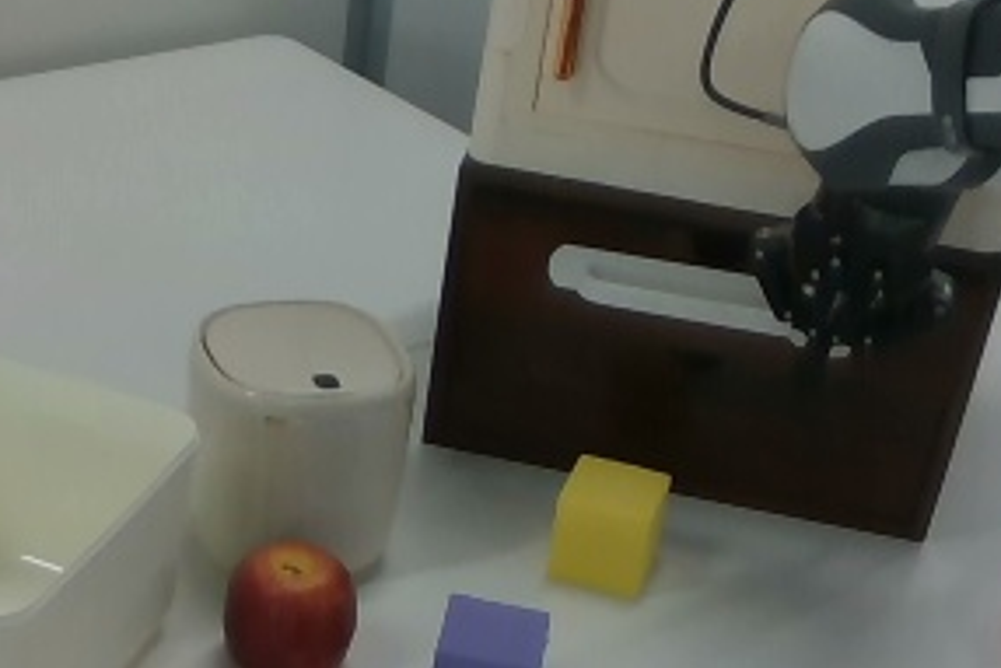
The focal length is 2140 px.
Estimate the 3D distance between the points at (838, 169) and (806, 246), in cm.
22.1
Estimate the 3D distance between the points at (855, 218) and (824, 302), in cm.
7.9
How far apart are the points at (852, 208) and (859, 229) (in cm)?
1.3
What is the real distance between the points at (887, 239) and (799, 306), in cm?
9.6
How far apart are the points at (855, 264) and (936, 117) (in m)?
0.301
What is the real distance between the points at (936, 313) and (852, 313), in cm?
4.8
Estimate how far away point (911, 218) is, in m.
1.187
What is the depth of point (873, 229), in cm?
119.7
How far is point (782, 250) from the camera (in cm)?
126.3
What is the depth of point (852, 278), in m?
1.255
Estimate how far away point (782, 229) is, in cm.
125.5
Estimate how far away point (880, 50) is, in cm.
98.3
